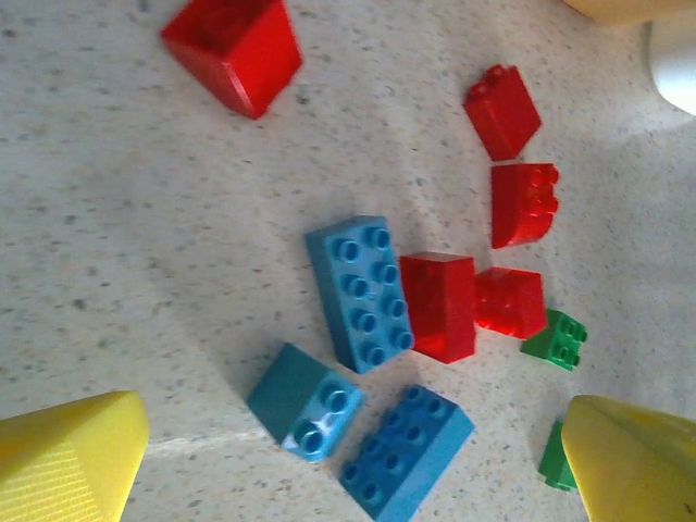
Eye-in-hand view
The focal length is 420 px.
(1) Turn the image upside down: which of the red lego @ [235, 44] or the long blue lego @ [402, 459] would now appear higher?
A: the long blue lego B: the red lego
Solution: A
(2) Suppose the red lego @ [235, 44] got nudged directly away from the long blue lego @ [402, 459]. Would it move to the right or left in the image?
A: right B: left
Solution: B
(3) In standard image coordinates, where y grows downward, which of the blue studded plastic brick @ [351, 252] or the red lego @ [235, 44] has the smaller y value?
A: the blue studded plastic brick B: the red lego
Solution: B
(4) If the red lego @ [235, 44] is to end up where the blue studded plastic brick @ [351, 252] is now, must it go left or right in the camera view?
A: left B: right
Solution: B
